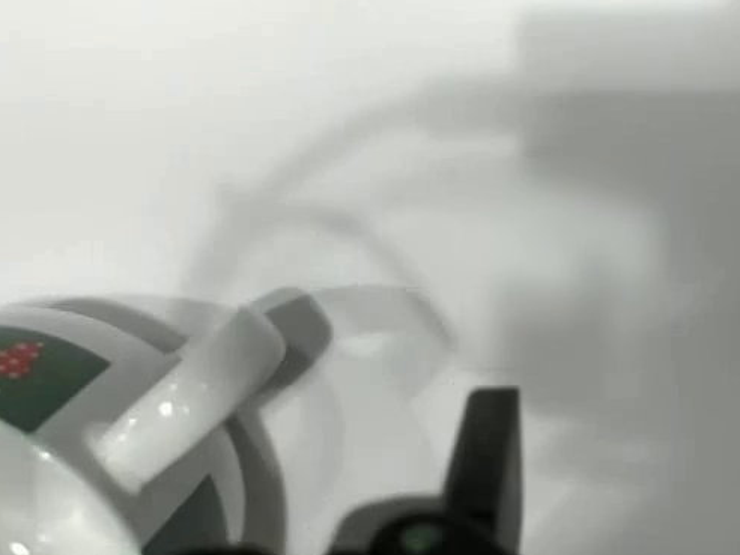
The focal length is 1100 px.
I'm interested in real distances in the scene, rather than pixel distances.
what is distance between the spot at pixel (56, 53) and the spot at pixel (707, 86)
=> I get 7.1 inches.
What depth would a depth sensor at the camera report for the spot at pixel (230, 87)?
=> 12.8 inches, roughly.
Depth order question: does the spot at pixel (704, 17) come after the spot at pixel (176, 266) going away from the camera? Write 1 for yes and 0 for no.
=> 0
